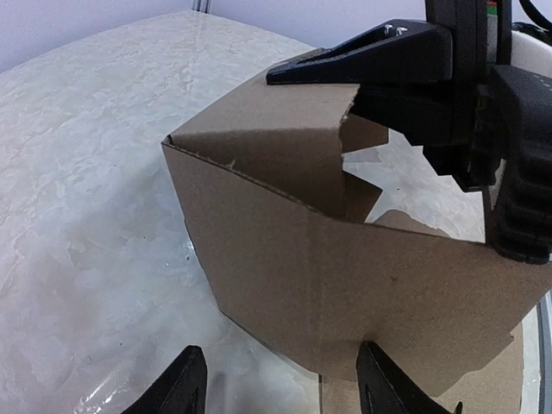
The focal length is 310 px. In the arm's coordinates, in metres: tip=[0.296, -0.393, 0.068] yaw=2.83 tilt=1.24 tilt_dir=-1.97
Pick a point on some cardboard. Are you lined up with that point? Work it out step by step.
Cardboard: at (316, 280)
Where the gripper would land, going straight down: (255, 388)
Error right in the picture ~ 0.006 m
Error up in the picture ~ 0.017 m
Picture right, in the arm's axes = (cos(yaw), sin(yaw)) = (cos(2.83), sin(2.83)) = (-0.952, 0.307)
Picture up, in the arm's axes = (-sin(yaw), cos(yaw)) = (-0.307, -0.952)
Move = error right * picture right + error up * picture up = 0.006 * (-0.952, 0.307) + 0.017 * (-0.307, -0.952) = (-0.011, -0.014) m
New position = tip + move = (0.296, -0.393) + (-0.011, -0.014) = (0.285, -0.407) m
Distance to move = sqrt((-0.011)**2 + (-0.014)**2) = 0.018 m
Lined up (within 0.02 m)? 0.018 < 0.02, so yes
